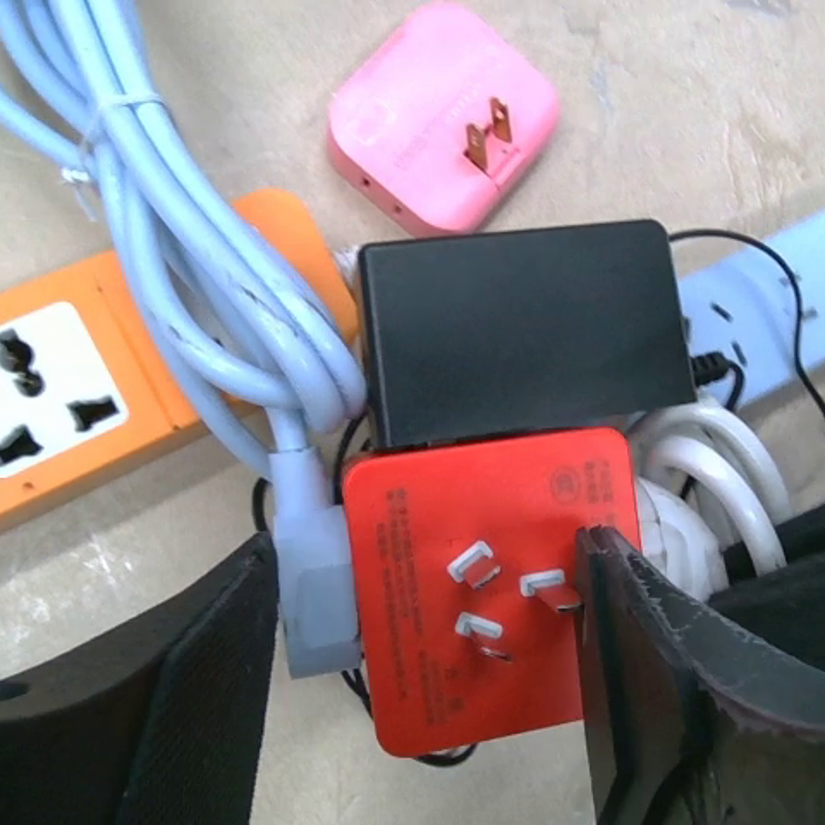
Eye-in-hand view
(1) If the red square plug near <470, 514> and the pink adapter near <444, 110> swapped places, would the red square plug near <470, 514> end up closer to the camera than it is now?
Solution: No
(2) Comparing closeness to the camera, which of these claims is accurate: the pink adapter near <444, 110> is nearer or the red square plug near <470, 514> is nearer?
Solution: The red square plug is nearer
